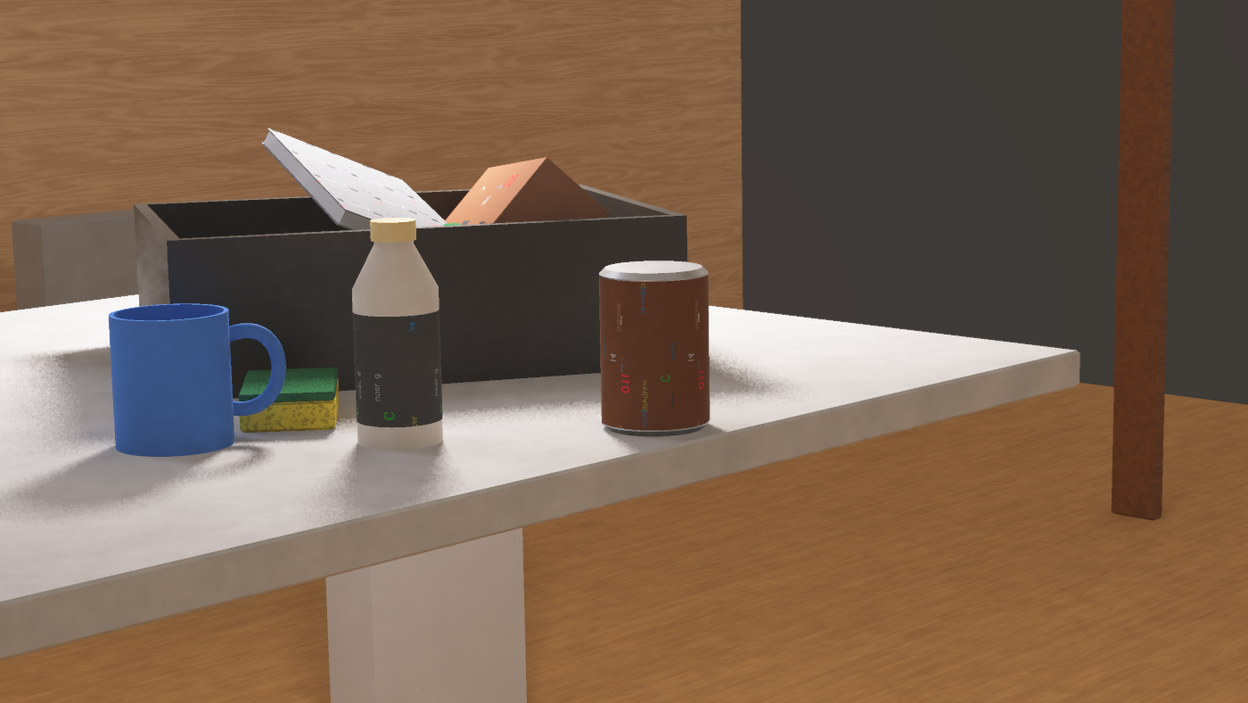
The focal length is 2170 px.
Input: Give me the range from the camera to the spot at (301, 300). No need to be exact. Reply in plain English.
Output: Maybe 1.6 m.
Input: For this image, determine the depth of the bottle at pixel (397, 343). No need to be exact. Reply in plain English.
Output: I'd estimate 1.4 m.
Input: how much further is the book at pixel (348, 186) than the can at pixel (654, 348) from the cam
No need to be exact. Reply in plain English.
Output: by 0.3 m
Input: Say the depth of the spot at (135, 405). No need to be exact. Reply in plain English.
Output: Looks like 1.4 m.
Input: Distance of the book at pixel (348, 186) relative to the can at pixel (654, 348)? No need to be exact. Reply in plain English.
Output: Around 0.4 m.
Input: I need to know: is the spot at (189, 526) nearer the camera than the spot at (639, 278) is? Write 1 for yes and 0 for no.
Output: 1
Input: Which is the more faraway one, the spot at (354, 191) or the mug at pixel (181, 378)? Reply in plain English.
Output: The spot at (354, 191) is the farther one.
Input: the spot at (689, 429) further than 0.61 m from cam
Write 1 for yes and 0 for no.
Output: 1
